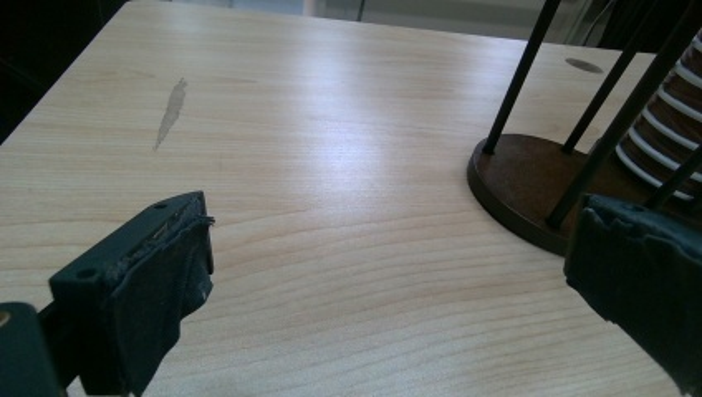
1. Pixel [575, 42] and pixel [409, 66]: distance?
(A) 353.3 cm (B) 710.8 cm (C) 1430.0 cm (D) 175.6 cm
D
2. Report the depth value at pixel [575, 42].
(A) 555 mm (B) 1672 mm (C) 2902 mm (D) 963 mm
B
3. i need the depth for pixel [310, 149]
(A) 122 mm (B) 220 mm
B
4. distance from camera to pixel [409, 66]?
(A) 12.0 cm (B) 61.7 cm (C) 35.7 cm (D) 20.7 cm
C
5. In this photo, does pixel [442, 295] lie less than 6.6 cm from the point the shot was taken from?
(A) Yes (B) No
B
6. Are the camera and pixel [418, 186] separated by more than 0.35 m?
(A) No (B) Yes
A
